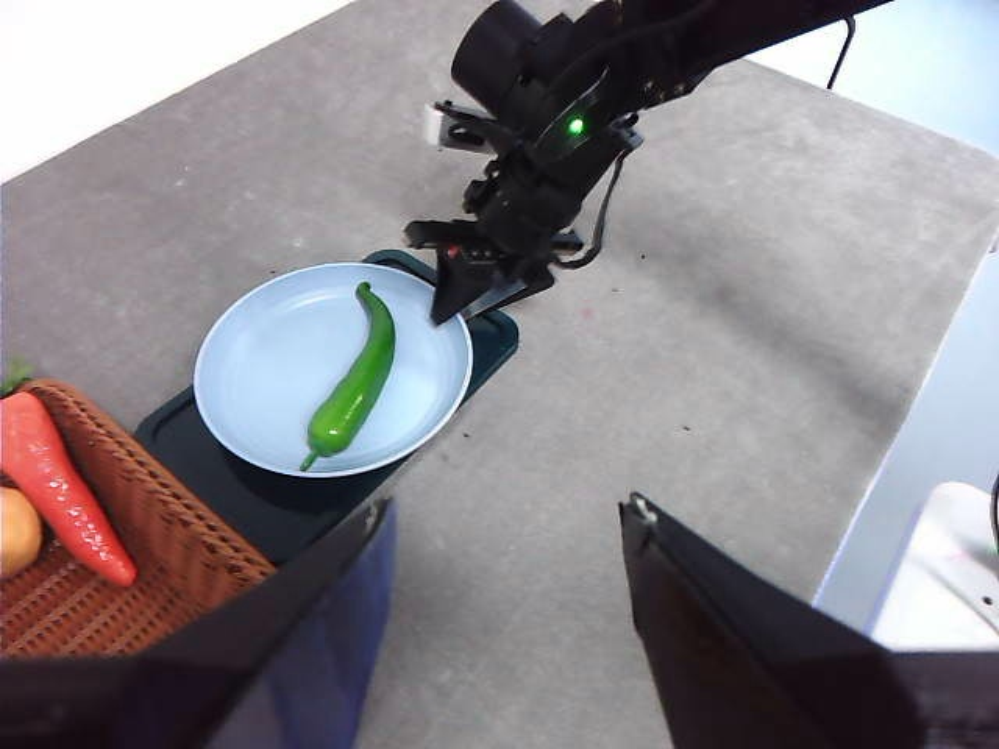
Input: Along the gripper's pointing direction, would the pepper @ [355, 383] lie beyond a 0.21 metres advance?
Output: yes
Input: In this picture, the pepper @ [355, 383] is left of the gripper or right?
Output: left
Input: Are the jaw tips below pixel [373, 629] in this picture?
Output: no
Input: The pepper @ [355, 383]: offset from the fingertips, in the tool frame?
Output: left: 0.115 metres; down: 0.117 metres; forward: 0.373 metres
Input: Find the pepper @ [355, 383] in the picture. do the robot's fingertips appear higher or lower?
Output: lower
